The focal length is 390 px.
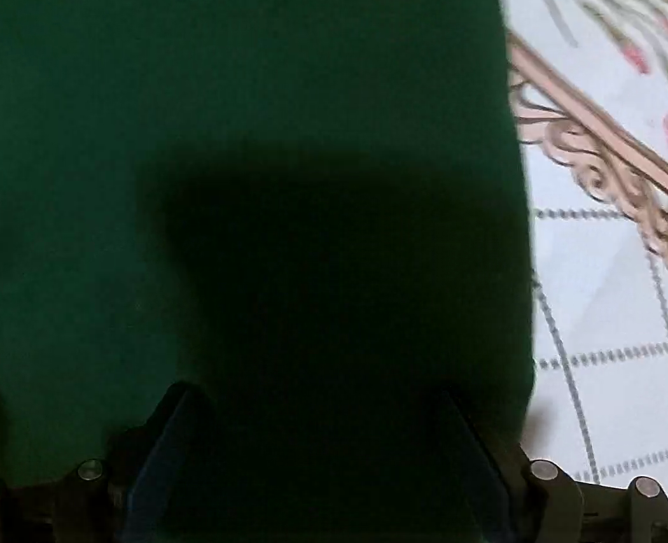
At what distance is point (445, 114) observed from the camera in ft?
0.299

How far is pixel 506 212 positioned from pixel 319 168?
50 mm

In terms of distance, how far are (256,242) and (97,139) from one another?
5.9 centimetres

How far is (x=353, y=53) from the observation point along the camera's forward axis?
88mm

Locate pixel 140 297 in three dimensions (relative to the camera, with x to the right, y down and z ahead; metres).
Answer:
(-0.056, 0.007, 0.103)

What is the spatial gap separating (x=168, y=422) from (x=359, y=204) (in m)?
0.075

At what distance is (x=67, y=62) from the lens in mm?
92

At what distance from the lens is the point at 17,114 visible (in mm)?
95

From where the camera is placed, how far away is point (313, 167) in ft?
0.309

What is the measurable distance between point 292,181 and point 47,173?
8.2cm

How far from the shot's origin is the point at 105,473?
66 millimetres

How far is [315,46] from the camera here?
0.288 ft

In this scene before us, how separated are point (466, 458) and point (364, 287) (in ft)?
0.166

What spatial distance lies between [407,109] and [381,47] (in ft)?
0.059

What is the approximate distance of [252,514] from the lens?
0.350 ft

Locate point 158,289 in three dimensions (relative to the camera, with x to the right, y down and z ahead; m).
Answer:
(-0.049, 0.005, 0.102)

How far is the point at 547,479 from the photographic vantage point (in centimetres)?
6.6

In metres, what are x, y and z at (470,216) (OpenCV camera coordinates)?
(0.035, -0.014, 0.095)
